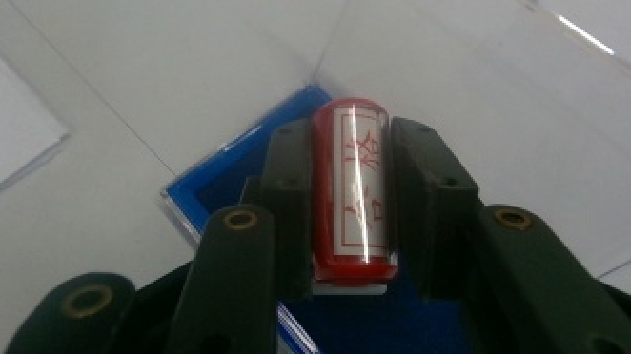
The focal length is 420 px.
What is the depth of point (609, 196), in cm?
19.8
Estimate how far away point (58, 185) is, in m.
0.18
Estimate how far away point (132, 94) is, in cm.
20.9
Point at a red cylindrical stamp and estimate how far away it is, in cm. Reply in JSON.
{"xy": [355, 261], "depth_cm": 8.2}
